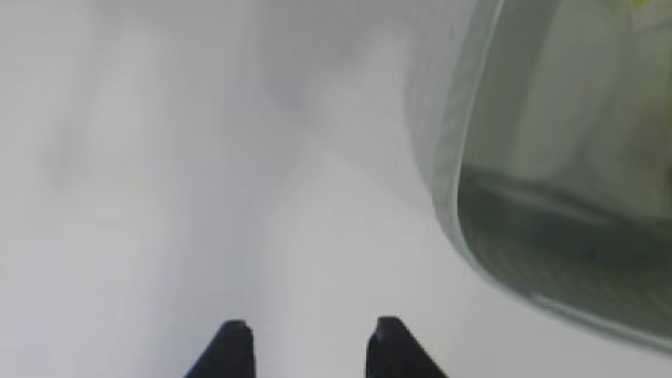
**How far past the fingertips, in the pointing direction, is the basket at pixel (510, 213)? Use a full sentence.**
Moving straight along its axis, the tool tip reaches the level of the basket at pixel (510, 213) after 17.3 centimetres.

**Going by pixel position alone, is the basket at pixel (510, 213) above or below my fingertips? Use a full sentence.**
The basket at pixel (510, 213) appears above the fingertips in the shot.

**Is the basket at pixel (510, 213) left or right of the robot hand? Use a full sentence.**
To center on the basket at pixel (510, 213), the arm must translate right.

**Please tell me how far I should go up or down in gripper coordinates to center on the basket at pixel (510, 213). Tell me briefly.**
Move 5.8 centimetres down.

